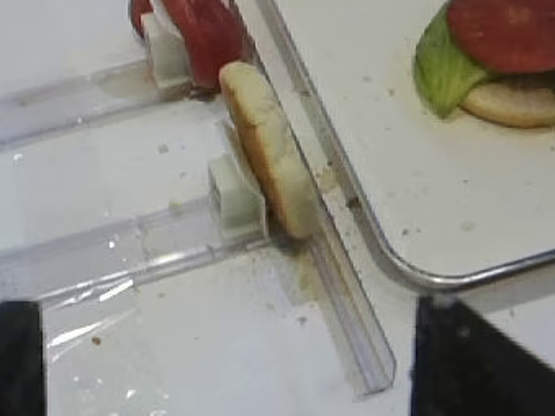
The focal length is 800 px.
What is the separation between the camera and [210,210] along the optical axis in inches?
15.64

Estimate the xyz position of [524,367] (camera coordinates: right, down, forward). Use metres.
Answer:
(0.028, 0.018, 0.096)

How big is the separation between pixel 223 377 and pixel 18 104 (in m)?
0.197

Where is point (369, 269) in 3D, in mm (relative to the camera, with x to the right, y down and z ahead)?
(43, 29, 382)

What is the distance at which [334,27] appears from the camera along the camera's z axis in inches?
18.17

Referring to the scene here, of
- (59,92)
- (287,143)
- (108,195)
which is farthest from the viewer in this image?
(59,92)

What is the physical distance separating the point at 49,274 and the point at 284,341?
116 millimetres

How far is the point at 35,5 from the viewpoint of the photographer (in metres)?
0.478

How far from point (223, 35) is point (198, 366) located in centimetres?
16.6

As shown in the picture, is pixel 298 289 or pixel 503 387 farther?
pixel 298 289

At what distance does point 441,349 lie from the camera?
108 mm

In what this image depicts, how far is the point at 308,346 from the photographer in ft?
1.182

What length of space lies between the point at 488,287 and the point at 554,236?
0.136ft

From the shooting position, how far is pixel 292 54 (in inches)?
16.97

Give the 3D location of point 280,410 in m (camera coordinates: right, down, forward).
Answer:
(0.001, 0.085, 0.345)

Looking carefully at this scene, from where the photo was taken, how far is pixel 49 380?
0.352 m

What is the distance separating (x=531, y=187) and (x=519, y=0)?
0.100m

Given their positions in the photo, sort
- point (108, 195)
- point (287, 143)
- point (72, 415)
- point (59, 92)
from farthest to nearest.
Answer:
point (59, 92)
point (108, 195)
point (72, 415)
point (287, 143)

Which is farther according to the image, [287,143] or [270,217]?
[270,217]

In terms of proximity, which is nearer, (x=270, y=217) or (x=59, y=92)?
(x=270, y=217)

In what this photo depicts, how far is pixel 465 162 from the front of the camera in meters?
0.410

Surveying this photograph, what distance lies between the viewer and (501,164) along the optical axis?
0.409m

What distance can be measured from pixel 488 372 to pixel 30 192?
34.6 cm
